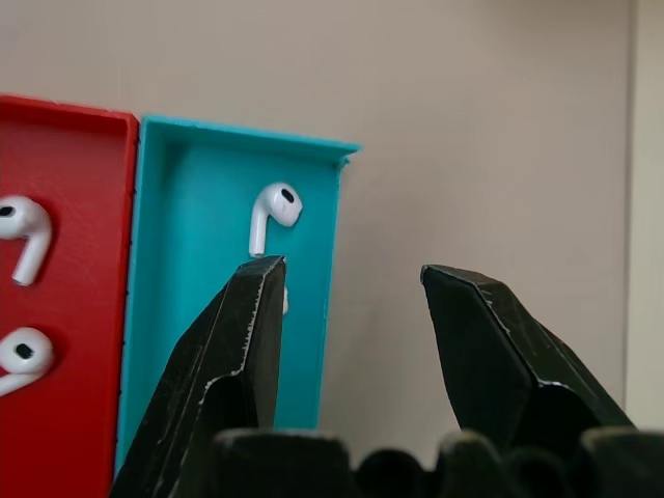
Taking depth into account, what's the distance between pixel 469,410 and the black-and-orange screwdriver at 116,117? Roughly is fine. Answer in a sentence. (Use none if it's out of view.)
none

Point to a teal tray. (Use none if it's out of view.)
171,306

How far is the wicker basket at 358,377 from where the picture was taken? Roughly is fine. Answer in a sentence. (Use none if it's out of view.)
none

